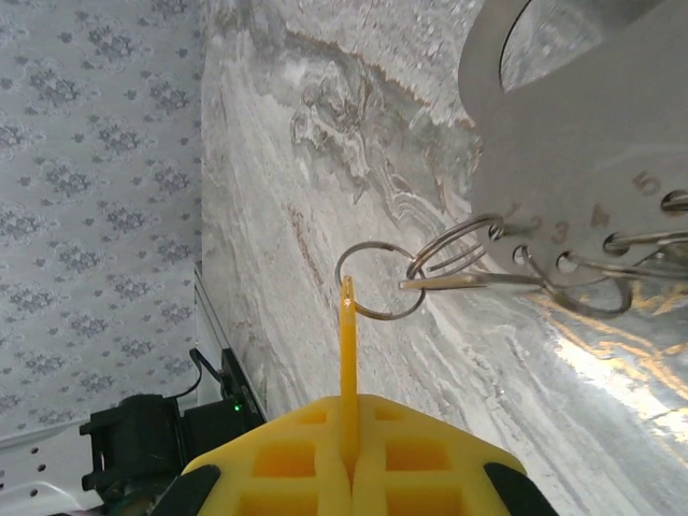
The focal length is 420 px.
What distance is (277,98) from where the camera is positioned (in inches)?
12.03

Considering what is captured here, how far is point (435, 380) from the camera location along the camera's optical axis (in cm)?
18.1

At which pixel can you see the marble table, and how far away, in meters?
(281,161), 0.312 meters

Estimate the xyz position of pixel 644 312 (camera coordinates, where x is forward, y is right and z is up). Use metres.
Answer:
(0.106, 0.076, -0.014)

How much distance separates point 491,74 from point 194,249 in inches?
24.33

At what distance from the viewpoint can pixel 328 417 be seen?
0.265 ft

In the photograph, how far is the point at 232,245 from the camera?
18.11 inches

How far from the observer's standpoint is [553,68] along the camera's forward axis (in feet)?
0.396

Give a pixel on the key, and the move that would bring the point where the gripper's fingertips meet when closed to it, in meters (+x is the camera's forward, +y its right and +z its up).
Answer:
(473, 282), offset (0.061, 0.046, 0.027)

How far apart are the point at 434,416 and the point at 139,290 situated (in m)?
0.605

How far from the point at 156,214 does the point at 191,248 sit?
0.080 metres

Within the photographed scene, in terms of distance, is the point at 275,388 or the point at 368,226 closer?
the point at 368,226

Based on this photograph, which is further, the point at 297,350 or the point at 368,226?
the point at 297,350

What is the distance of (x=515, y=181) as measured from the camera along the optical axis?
0.446ft

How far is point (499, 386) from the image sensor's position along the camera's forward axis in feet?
0.493

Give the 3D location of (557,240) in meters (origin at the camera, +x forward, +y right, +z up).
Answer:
(0.125, 0.063, 0.005)

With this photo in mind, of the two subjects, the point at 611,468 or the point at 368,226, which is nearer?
the point at 611,468

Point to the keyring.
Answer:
(378, 251)

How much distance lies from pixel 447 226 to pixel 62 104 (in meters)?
0.553

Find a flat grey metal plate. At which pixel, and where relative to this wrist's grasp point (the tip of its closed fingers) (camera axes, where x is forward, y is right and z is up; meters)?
(602, 119), offset (0.017, 0.067, 0.072)

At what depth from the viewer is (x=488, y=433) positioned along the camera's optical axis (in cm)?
15.7
